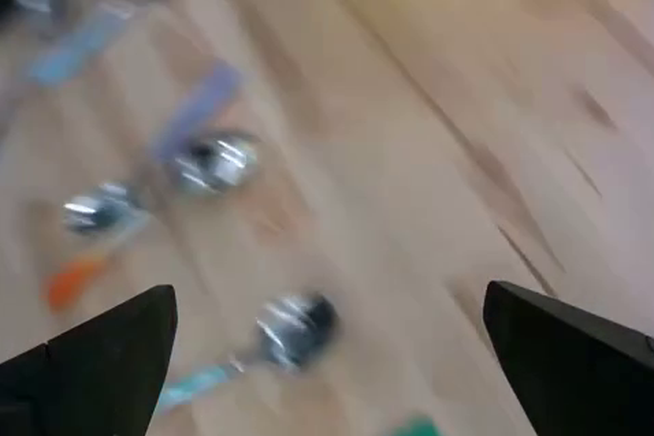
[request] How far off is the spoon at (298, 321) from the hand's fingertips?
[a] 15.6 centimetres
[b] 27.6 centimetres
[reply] a
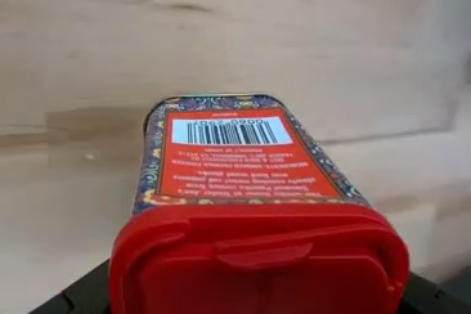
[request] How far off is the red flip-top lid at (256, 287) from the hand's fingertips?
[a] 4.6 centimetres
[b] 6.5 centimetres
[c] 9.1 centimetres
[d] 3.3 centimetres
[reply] a
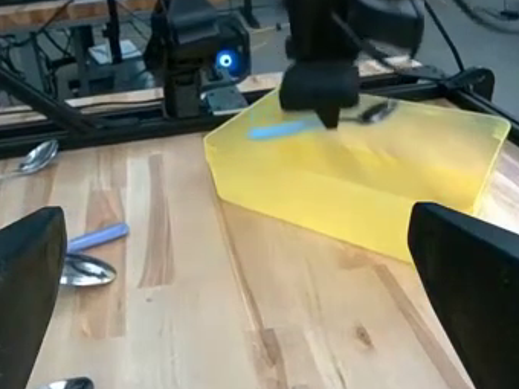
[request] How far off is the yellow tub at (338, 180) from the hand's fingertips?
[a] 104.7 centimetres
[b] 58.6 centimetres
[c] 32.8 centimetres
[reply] c
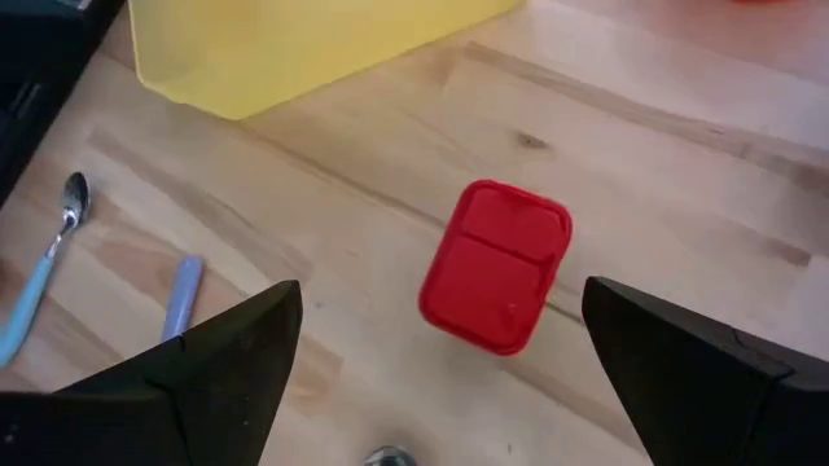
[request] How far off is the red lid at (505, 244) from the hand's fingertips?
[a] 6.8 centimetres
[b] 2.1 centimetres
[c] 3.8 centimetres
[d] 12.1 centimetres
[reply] a
